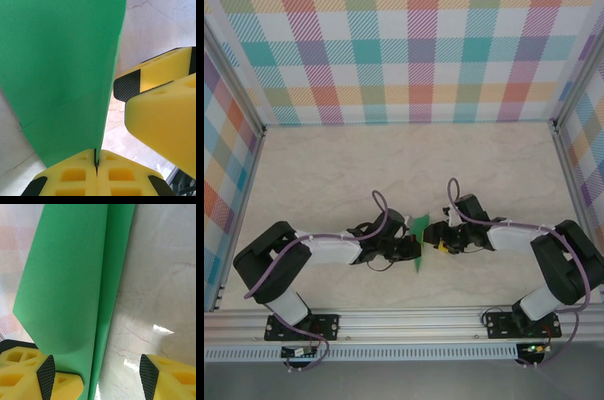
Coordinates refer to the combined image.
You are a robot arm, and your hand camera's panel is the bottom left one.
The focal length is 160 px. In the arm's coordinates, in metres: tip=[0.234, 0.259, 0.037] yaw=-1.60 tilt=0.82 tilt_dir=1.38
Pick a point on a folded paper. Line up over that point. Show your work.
Folded paper: pixel (76, 278)
Spot straight below the gripper: (128, 342)
Error right in the image ≈ -0.011 m
Error up in the image ≈ 0.049 m
Image right, in the arm's axes = (cos(yaw), sin(yaw)) = (cos(-1.60), sin(-1.60)) = (-0.029, -1.000)
Image up, in the arm's axes = (-sin(yaw), cos(yaw)) = (1.000, -0.029)
Move = error right × image right + error up × image up = -0.011 × (-0.029, -1.000) + 0.049 × (1.000, -0.029) = (0.049, 0.010) m
Target = tip + move = (0.234, 0.259) + (0.049, 0.010) = (0.283, 0.269) m
Length of the move = √(0.049² + 0.010²) = 0.050 m
Already lined up (within 0.02 m)? 0.050 ≥ 0.02, so no
